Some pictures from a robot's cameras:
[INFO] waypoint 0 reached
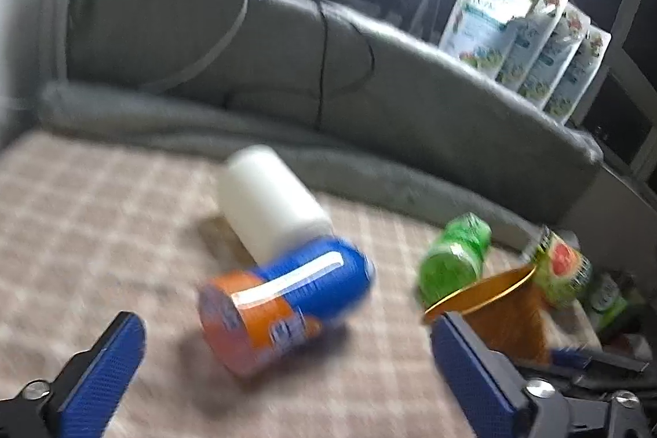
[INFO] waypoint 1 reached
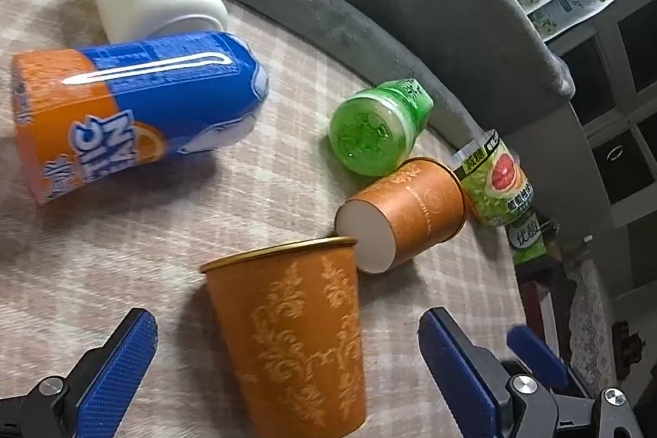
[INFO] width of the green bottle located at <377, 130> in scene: 5.9 centimetres
